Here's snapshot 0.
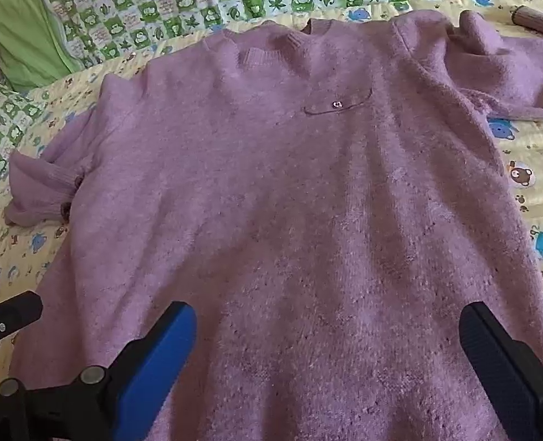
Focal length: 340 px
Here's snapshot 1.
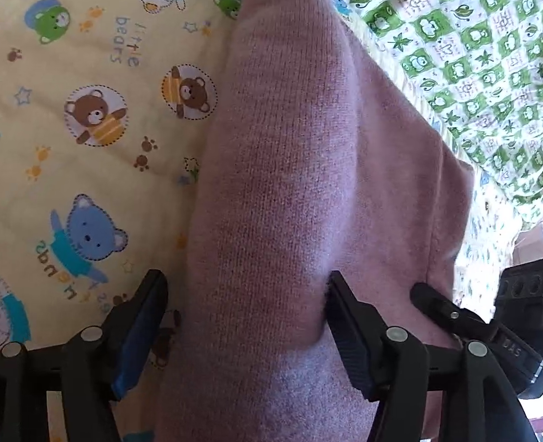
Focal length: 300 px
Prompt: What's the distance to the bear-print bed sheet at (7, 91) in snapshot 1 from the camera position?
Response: roughly 8.3 cm

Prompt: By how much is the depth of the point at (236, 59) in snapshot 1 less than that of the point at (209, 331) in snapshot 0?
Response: 10.8 cm

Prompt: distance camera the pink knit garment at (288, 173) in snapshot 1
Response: roughly 9.7 cm

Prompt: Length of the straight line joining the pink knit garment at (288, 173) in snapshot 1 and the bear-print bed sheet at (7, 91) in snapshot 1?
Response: roughly 12.9 cm

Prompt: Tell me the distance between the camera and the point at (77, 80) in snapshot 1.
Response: roughly 10.4 cm

